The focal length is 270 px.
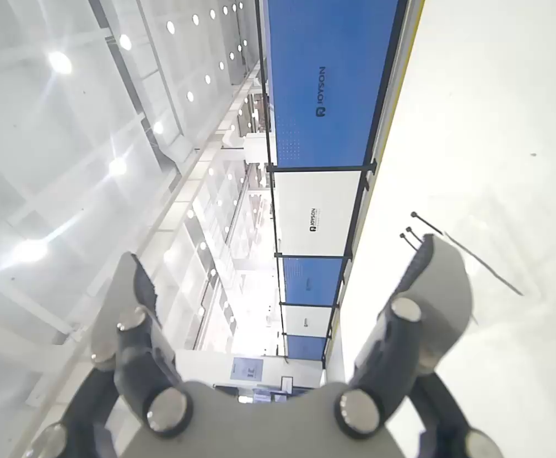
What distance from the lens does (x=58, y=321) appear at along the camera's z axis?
3.394 m

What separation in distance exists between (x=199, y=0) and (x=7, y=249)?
566.8 centimetres

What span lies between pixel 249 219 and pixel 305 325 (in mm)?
3058

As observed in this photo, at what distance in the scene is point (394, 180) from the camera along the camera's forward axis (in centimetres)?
41.4

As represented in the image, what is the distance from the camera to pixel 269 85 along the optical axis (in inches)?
86.87

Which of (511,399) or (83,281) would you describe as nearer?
(511,399)

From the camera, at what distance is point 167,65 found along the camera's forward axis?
4684 mm

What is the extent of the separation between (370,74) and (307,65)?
518 mm

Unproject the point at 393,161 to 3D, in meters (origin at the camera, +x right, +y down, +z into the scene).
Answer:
(0.190, -0.108, 0.413)

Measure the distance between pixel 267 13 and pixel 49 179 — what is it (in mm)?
3147

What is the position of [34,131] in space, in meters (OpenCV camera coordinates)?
(-2.779, -1.108, 2.809)

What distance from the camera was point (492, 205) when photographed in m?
0.205

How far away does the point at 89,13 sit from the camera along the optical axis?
3211 mm

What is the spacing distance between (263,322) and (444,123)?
260.38 inches

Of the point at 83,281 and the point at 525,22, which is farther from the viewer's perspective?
the point at 83,281

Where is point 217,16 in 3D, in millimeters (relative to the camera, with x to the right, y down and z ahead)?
(-1336, -4757, 5767)

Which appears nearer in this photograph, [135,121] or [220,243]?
[135,121]

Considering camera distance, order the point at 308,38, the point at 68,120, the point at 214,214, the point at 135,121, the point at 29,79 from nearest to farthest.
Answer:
the point at 308,38 < the point at 29,79 < the point at 68,120 < the point at 135,121 < the point at 214,214

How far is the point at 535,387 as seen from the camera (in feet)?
0.518

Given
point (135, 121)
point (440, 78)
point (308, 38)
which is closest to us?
point (440, 78)

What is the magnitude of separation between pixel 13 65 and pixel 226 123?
424.8cm

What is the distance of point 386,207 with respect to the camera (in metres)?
0.455

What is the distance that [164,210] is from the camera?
482.5 centimetres
